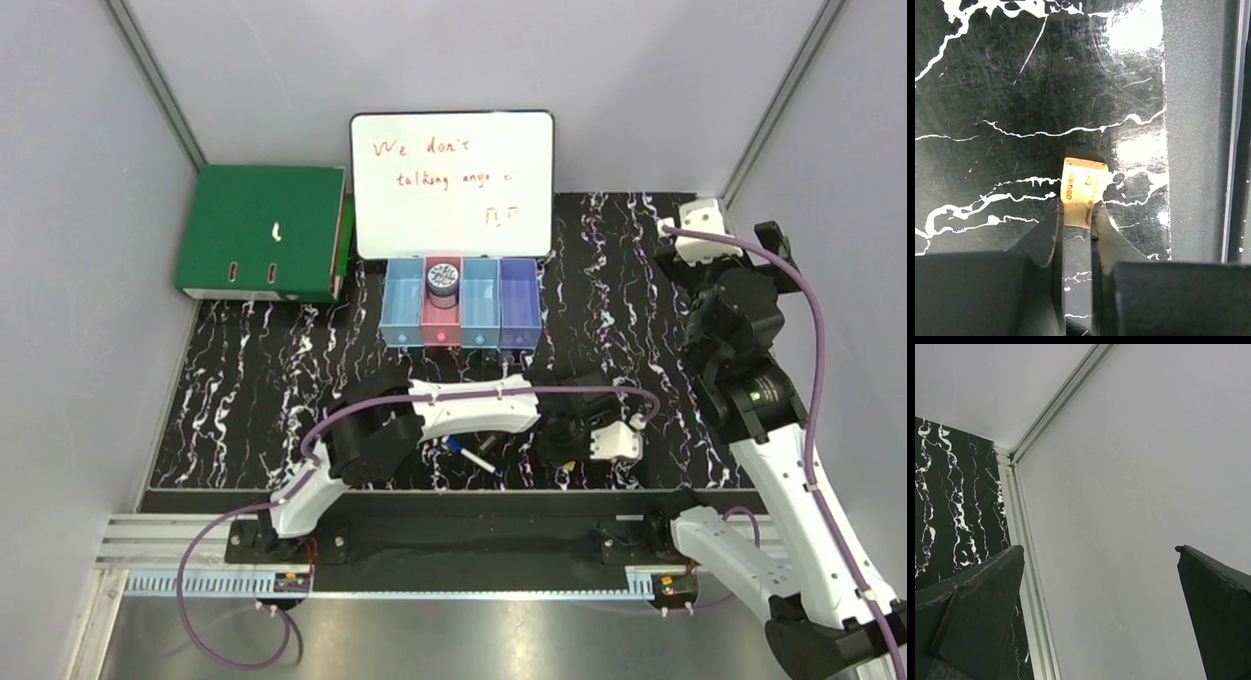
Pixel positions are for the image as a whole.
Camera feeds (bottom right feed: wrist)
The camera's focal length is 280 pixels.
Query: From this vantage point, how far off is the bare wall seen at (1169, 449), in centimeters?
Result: 43.3
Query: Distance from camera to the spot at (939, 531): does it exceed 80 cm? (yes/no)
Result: No
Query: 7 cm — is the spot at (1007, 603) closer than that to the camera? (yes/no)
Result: No
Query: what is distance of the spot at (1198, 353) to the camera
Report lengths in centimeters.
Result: 41.3
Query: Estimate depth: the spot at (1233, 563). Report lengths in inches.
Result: 13.4
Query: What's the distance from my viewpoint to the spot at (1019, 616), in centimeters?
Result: 52.1
